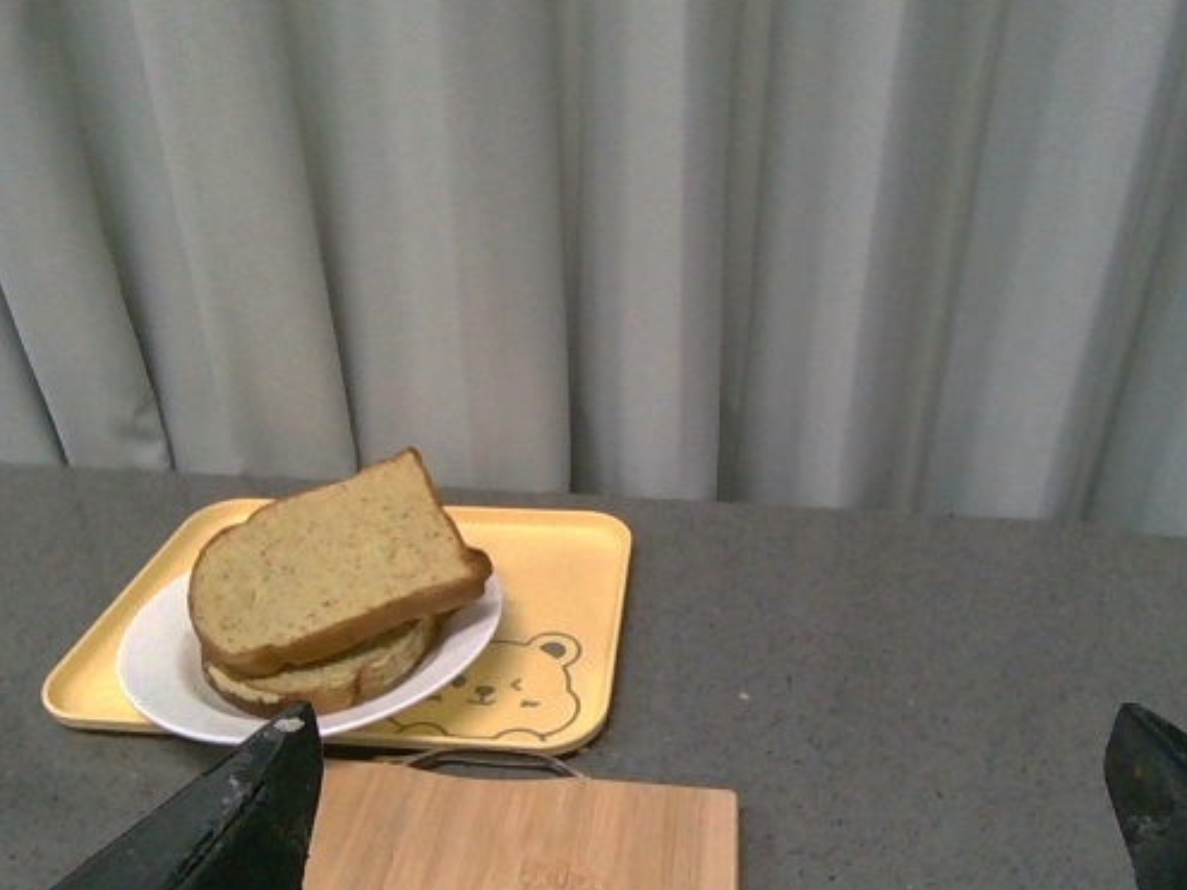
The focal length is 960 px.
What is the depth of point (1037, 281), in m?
0.623
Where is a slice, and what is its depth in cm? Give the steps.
Pixel: (339, 562)
Edges: (193, 624), (452, 520)
Apparent size = sqrt((452 - 193)^2 + (624 - 520)^2) = 279 px
Physical size: about 13.8 cm
Depth = focal length * physical size / apparent size = 960 * 13.8 / 279 = 47.5 cm
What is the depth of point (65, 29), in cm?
60.3
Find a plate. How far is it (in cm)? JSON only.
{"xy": [164, 682], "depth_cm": 49.5}
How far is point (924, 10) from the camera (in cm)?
54.8
